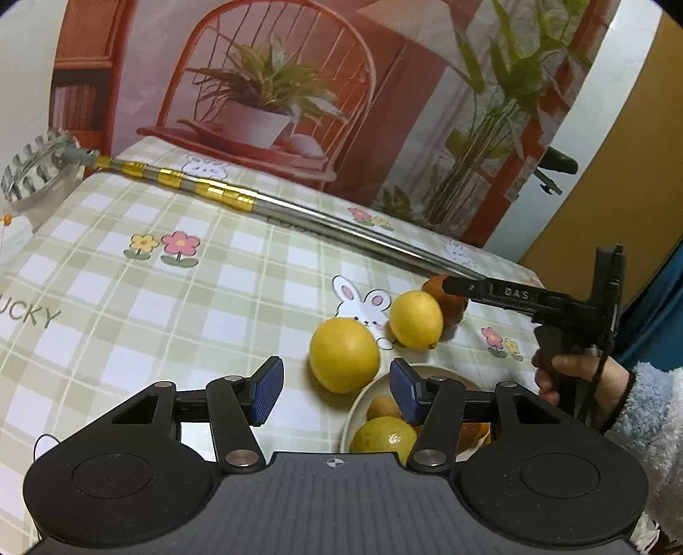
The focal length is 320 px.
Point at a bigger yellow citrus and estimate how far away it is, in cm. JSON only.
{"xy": [343, 354], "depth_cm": 21.8}
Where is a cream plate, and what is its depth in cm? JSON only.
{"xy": [363, 394], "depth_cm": 21.9}
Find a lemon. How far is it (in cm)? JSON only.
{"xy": [416, 320], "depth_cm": 29.1}
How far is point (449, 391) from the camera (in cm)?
9.3
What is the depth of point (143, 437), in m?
0.060
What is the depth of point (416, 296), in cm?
30.3
